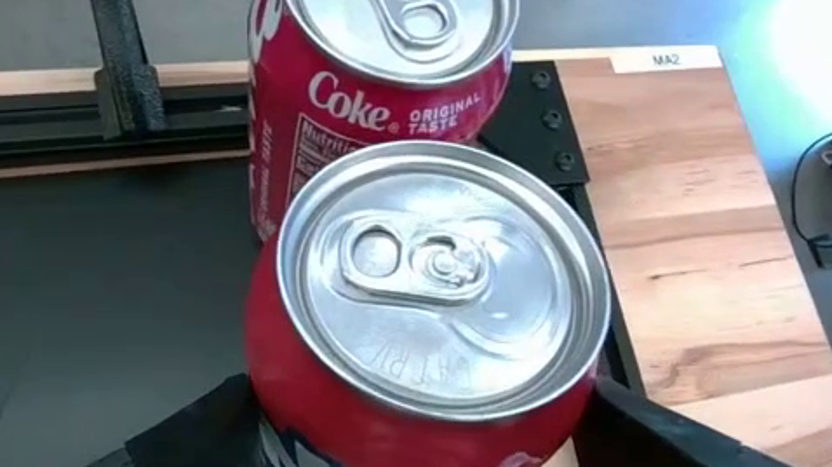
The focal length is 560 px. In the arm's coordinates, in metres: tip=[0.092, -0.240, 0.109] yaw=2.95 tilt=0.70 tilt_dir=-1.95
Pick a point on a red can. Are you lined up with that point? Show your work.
Red can: at (427, 338)
Where the gripper would land if lowered straight down: (409, 400)
Gap right in the image ≈ -0.003 m
Gap up in the image ≈ 0.006 m
Image right, in the arm's axes = (cos(yaw), sin(yaw)) = (cos(2.95), sin(2.95)) = (-0.982, 0.190)
Image up, in the arm's axes = (-sin(yaw), cos(yaw)) = (-0.190, -0.982)
Move = gap right × image right + gap up × image up = -0.003 × (-0.982, 0.190) + 0.006 × (-0.190, -0.982) = (0.002, -0.006) m
Goal = tip + move = (0.092, -0.240) + (0.002, -0.006) = (0.094, -0.246) m
Distance to move = √(0.002² + (-0.006)²) = 0.006 m
Lined up (within 0.02 m)? 0.006 < 0.02, so yes
